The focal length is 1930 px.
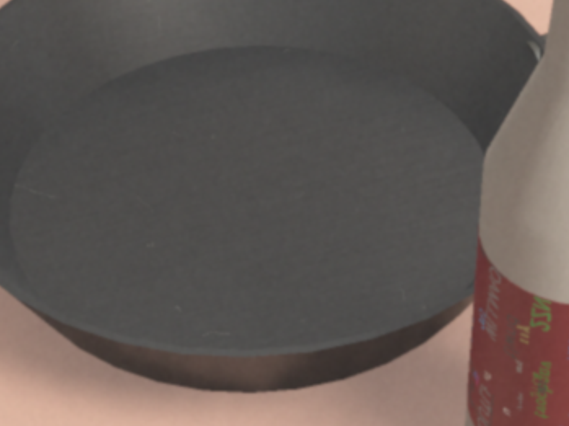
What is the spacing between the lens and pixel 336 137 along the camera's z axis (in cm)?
76.2

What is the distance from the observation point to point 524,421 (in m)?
0.580

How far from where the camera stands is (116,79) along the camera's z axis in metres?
0.791

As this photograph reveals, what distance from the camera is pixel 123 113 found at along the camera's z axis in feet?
2.543

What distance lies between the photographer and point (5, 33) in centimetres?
75.8

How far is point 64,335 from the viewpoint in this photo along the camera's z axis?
2.204ft

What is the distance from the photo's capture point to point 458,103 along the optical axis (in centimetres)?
76.9

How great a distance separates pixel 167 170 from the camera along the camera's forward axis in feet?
2.460

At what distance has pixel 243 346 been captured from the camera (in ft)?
2.235
